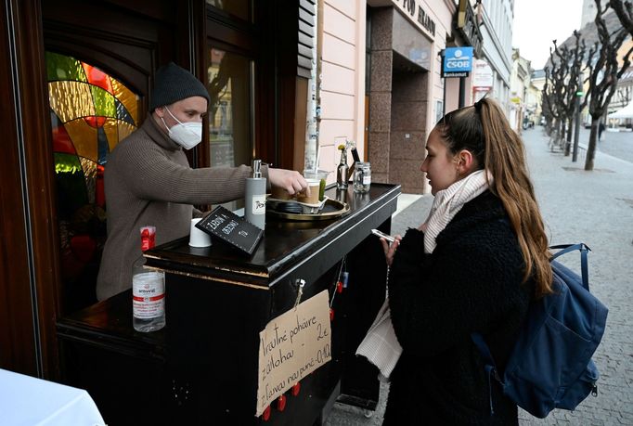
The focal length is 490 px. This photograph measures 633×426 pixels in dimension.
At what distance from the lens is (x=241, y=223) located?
1.46 m

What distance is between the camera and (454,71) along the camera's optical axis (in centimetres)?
1126

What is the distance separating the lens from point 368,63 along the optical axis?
8922 millimetres

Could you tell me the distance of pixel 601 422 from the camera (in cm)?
305

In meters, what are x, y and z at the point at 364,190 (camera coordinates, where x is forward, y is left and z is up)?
(2.88, -0.28, 0.13)

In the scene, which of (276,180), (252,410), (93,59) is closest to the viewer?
(252,410)

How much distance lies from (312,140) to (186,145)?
2432 millimetres

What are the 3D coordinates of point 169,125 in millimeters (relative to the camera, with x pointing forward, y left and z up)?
(2244, 668, 396)

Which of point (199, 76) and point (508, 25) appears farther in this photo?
point (508, 25)

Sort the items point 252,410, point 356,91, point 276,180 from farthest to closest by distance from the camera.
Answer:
point 356,91, point 276,180, point 252,410

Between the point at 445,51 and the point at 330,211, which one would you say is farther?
the point at 445,51

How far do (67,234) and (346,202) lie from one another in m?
1.53

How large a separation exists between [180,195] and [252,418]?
834mm

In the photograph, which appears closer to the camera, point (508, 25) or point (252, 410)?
point (252, 410)

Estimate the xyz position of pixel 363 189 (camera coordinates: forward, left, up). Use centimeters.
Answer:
(289, -27, 14)

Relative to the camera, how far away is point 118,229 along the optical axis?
2.11m

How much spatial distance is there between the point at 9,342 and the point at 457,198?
1848 mm

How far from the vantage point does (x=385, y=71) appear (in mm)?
8898

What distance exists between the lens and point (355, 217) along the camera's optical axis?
2125 mm

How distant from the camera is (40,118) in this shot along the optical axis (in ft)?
6.53

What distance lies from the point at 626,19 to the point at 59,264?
1173 centimetres

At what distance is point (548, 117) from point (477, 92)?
3536 cm

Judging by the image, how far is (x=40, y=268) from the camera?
2.05 m
